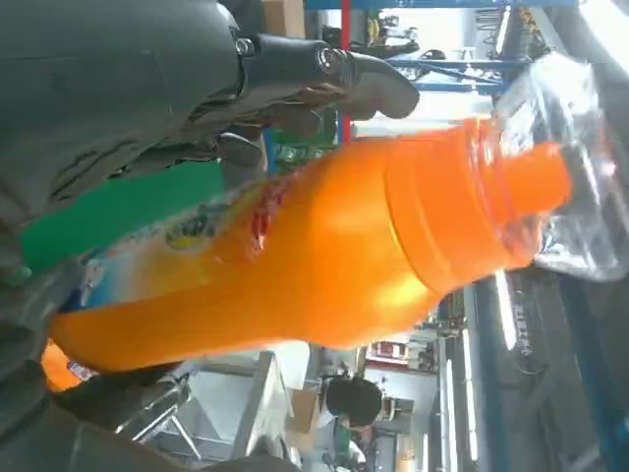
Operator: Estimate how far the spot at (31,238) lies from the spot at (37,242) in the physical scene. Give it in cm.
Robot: 1 cm
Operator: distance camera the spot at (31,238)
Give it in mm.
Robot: Around 474 mm.
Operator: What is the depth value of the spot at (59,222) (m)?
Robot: That's 0.51 m.
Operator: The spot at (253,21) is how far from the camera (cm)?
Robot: Close to 86 cm.
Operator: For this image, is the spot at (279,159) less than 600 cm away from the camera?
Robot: Yes
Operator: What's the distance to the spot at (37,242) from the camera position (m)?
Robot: Estimated at 0.48 m.
